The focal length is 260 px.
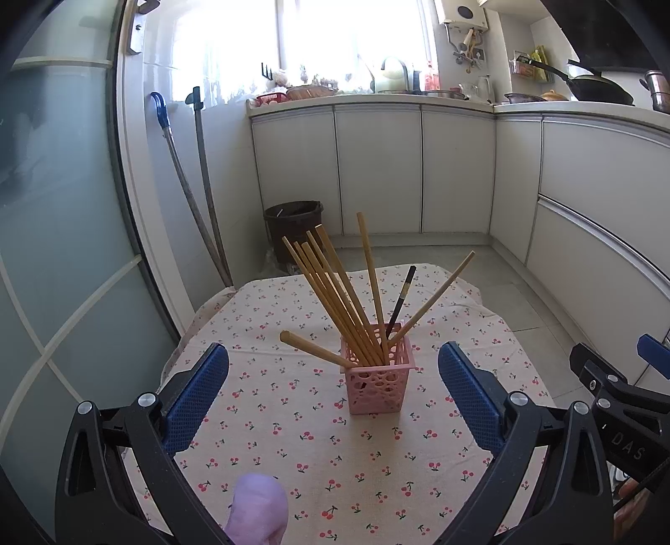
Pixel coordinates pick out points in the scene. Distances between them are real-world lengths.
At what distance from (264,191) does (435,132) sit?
876 mm

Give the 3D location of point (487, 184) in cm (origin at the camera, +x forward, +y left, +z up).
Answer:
(109.4, -77.2, 45.3)

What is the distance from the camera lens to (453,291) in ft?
1.64

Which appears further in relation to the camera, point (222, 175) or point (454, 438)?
point (222, 175)

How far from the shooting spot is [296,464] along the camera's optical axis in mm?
238

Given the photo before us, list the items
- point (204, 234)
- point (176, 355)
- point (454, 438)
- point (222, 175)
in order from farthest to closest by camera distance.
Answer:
point (222, 175)
point (204, 234)
point (176, 355)
point (454, 438)

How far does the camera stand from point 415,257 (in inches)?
48.20

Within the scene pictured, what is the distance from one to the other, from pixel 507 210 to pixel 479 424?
4.127 feet

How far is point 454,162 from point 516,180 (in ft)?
1.04

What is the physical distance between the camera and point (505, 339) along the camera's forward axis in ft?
1.22

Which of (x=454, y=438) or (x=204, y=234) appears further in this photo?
(x=204, y=234)

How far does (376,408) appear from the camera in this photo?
289mm

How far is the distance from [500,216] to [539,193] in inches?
13.75

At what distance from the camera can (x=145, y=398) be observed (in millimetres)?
62

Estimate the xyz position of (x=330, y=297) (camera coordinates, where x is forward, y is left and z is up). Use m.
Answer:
(0.279, 0.005, -0.026)

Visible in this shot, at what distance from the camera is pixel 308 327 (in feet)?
1.47

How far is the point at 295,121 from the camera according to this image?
40.62 inches

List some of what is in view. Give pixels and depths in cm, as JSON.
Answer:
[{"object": "cherry-print tablecloth", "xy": [293, 419], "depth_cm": 29.6}, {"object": "brown bin", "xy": [294, 227], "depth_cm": 99.5}, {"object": "pink perforated holder", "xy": [378, 382], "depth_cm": 25.8}]
